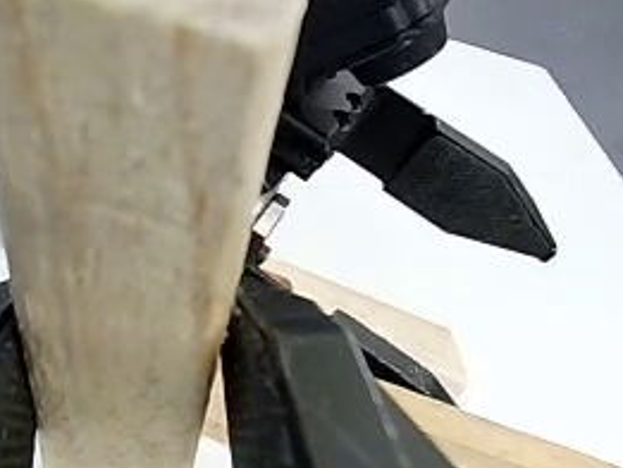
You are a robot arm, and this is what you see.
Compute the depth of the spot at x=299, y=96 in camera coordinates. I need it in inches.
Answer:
8.0
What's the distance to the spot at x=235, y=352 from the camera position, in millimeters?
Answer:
86
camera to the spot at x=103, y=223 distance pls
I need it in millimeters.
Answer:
63
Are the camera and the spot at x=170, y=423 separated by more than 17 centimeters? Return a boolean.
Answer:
False
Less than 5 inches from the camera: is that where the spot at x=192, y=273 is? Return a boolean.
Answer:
True
